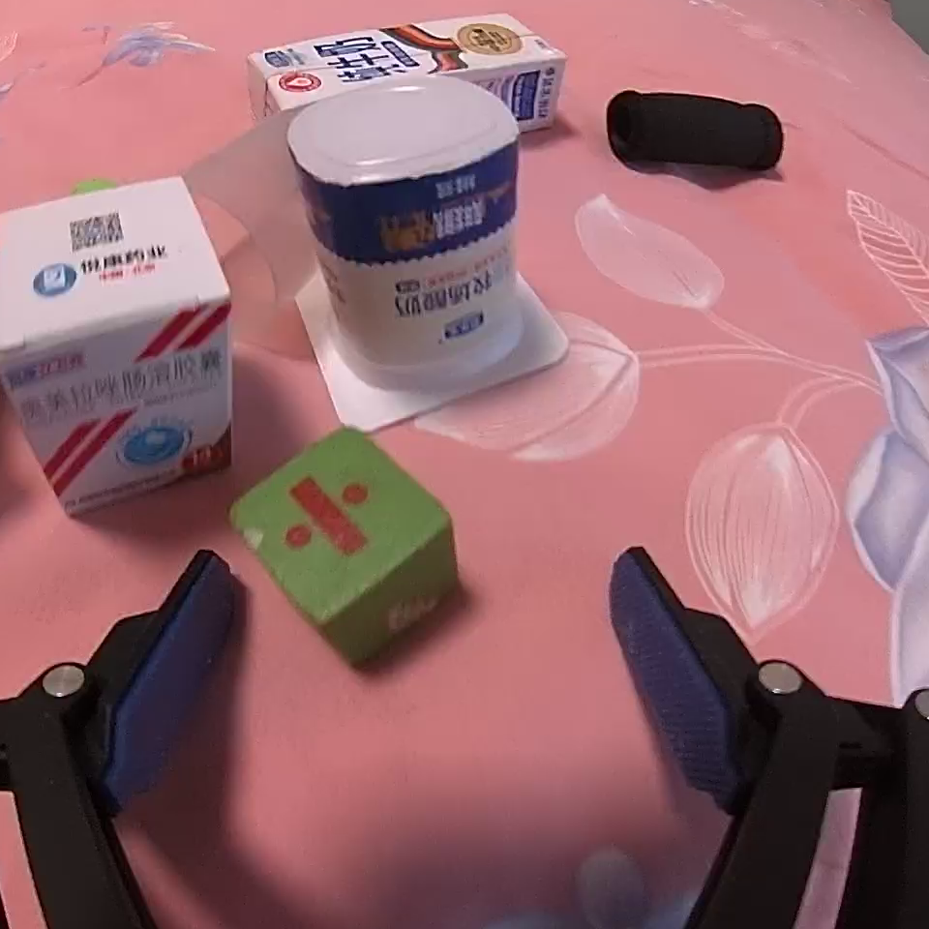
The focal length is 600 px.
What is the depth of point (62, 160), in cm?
20.3
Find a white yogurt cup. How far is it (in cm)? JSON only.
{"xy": [406, 170], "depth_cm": 10.3}
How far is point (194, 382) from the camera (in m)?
0.107
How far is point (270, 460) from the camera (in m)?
0.132
